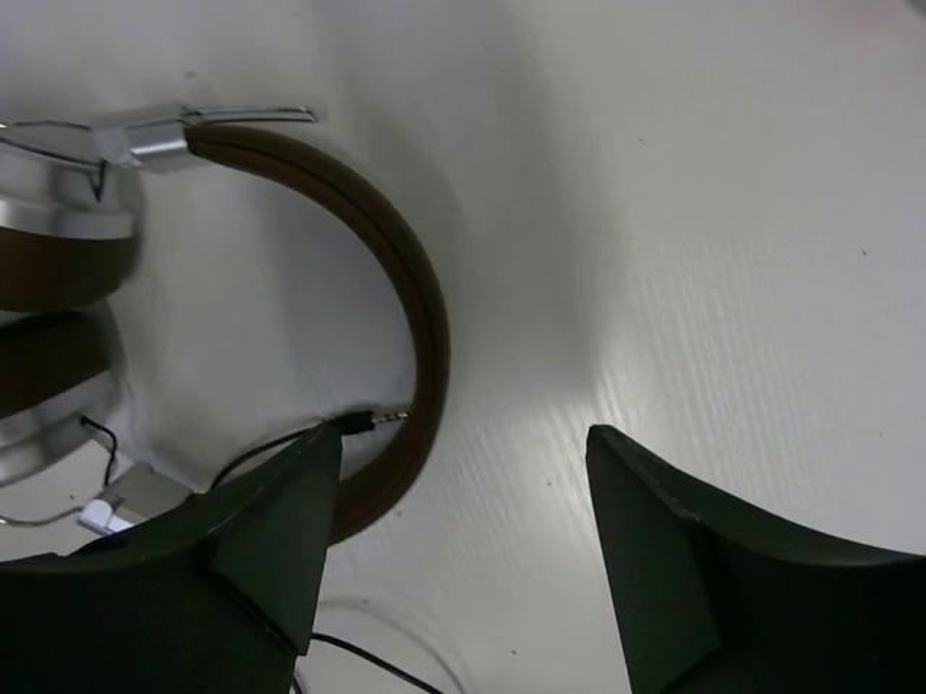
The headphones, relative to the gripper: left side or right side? left
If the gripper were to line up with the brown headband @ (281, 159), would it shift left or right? left
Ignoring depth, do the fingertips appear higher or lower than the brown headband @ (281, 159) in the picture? lower
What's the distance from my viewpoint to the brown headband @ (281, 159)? 17.4 cm
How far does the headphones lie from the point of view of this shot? 17.0 cm
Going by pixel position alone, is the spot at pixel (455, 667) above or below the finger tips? below
